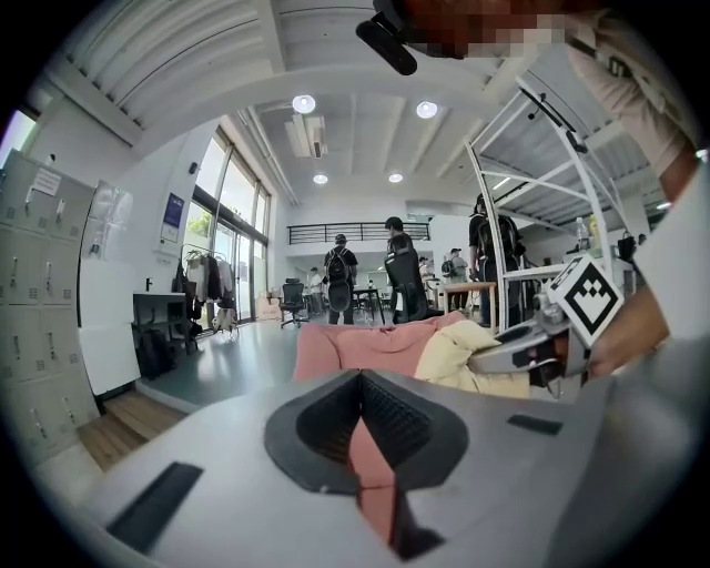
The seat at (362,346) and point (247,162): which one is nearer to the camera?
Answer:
the seat at (362,346)
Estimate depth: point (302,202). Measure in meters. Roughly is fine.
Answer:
6.42 m
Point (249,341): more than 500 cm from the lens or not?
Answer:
no
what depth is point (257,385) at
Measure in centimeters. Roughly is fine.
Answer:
124 cm
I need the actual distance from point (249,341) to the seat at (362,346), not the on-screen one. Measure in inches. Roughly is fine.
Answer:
107 in
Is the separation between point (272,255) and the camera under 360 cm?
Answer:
no
